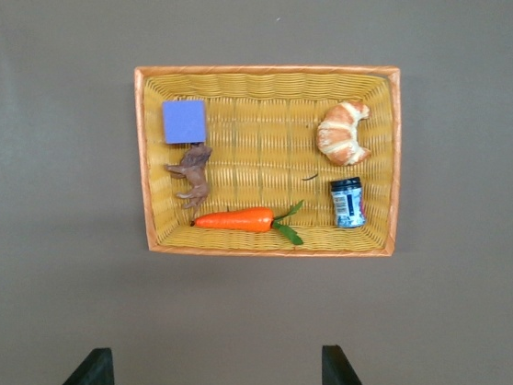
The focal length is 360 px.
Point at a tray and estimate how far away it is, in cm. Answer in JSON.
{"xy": [267, 72], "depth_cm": 51.3}
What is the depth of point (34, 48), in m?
0.577
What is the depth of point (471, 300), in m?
0.620
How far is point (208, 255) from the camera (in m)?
0.624
